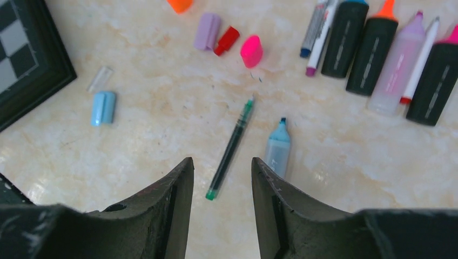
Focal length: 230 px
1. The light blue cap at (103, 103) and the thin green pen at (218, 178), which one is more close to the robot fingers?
The thin green pen.
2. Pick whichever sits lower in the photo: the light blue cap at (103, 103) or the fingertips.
The fingertips.
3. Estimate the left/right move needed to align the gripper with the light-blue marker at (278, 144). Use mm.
54mm right.
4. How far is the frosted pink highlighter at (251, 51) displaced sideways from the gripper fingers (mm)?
27mm right.
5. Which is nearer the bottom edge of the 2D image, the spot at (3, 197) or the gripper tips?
The spot at (3, 197).
